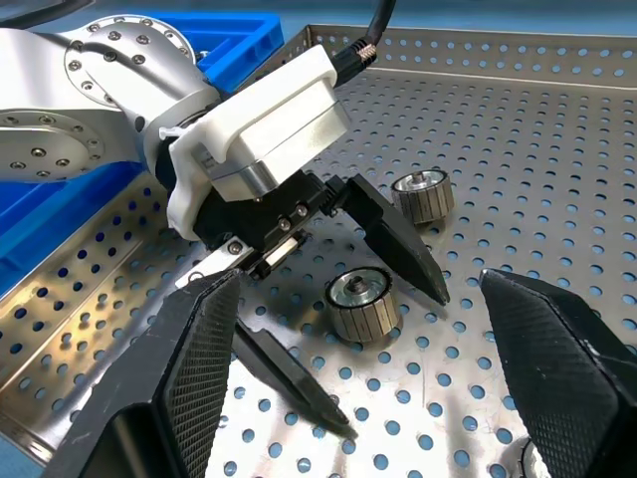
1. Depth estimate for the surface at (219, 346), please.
85 mm.
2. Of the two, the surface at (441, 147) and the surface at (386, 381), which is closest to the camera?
The surface at (386, 381).
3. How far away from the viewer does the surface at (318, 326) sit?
226 mm.
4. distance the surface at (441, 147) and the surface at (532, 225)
103 mm.
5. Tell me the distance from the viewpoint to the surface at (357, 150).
336 mm.
